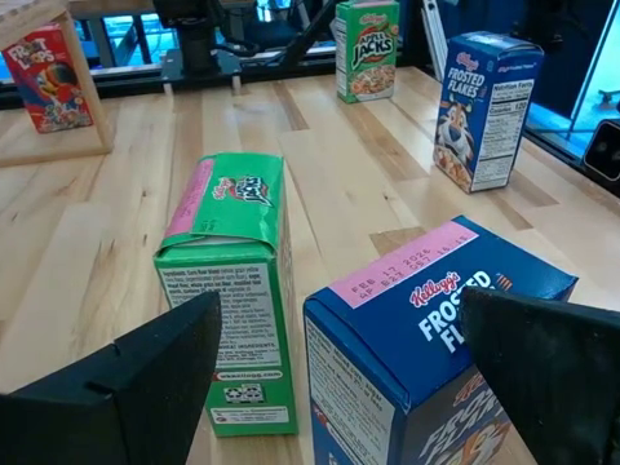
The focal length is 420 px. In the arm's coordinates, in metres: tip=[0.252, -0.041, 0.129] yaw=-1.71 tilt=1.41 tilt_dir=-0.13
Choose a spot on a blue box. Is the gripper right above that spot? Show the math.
Blue box: at (438, 336)
Going straight down, the gripper lands at: (338, 318)
Offset right in the image ≈ 0.025 m
Offset up in the image ≈ -0.008 m
Image right, in the arm's axes = (cos(yaw), sin(yaw)) = (cos(-1.71), sin(-1.71)) = (-0.139, -0.990)
Image up, in the arm's axes = (-sin(yaw), cos(yaw)) = (0.990, -0.139)
Move = offset right × image right + offset up × image up = 0.025 × (-0.139, -0.990) + (-0.008) × (0.990, -0.139) = (-0.011, -0.024) m
Goal = tip + move = (0.252, -0.041) + (-0.011, -0.024) = (0.241, -0.065) m
Distance to move = √((-0.011)² + (-0.024)²) = 0.026 m
Lined up (within 0.02 m)? 0.026 ≥ 0.02, so no
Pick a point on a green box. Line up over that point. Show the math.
Green box: at (227, 286)
Going straight down, the gripper lands at: (338, 318)
Offset right in the image ≈ -0.036 m
Offset up in the image ≈ 0.036 m
Image right, in the arm's axes = (cos(yaw), sin(yaw)) = (cos(-1.71), sin(-1.71)) = (-0.139, -0.990)
Image up, in the arm's axes = (-sin(yaw), cos(yaw)) = (0.990, -0.139)
Move = offset right × image right + offset up × image up = -0.036 × (-0.139, -0.990) + 0.036 × (0.990, -0.139) = (0.041, 0.031) m
Goal = tip + move = (0.252, -0.041) + (0.041, 0.031) = (0.293, -0.010) m
Distance to move = √(0.041² + 0.031²) = 0.051 m
Lined up already (within 0.02 m)? 0.051 ≥ 0.02, so no
